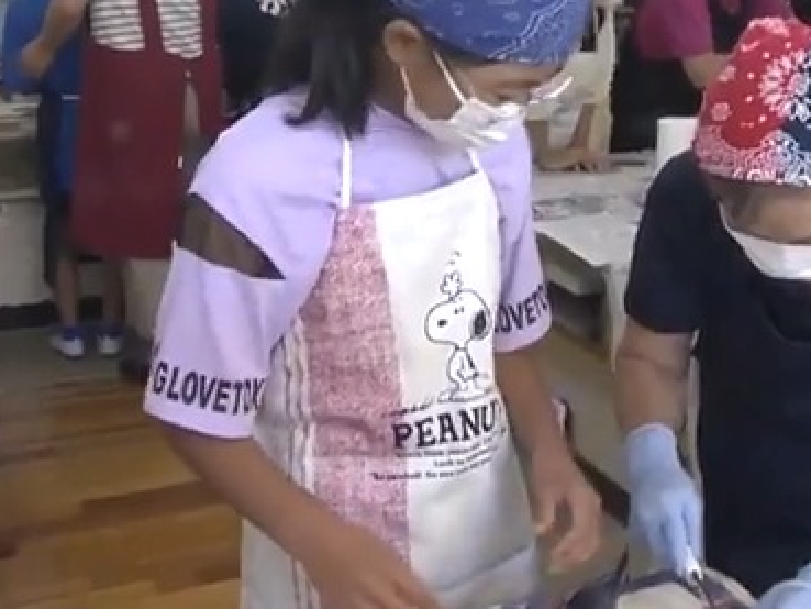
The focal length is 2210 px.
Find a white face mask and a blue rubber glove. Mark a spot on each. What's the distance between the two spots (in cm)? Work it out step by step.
White face mask: pixel (798, 256), depth ≈ 242.3 cm
Blue rubber glove: pixel (662, 497), depth ≈ 250.1 cm
Offset in the image plane ≈ 30.7 cm
Depth offset = 250.1 - 242.3 = 7.8 cm
Straight-line distance = sqrt(offset in the image plane^2 + depth offset^2) = sqrt(30.7^2 + 7.8^2) = 31.7 cm
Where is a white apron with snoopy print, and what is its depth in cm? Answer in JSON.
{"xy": [394, 416], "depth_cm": 243.7}
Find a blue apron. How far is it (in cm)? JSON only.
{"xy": [803, 418], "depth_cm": 258.7}
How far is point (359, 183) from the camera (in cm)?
236.2
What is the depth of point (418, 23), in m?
2.271
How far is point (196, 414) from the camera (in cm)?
231.1
